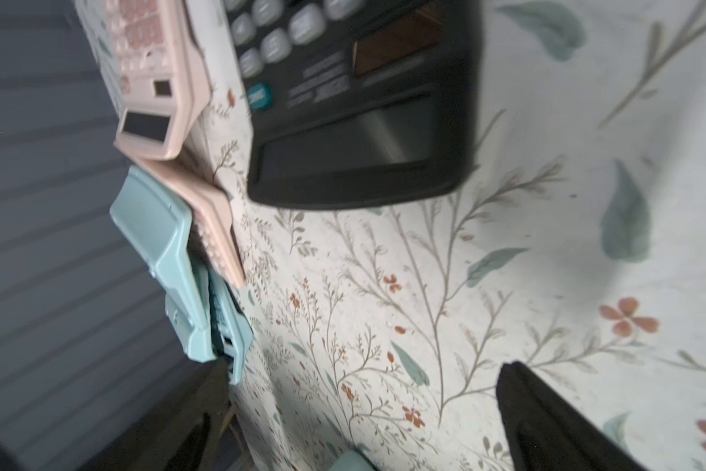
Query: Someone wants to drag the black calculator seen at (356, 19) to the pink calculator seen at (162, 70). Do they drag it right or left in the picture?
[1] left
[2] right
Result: 1
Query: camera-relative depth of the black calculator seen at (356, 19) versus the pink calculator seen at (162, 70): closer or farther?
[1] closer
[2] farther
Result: 1
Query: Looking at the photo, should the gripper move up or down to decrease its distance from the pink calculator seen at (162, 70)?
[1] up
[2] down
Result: 1
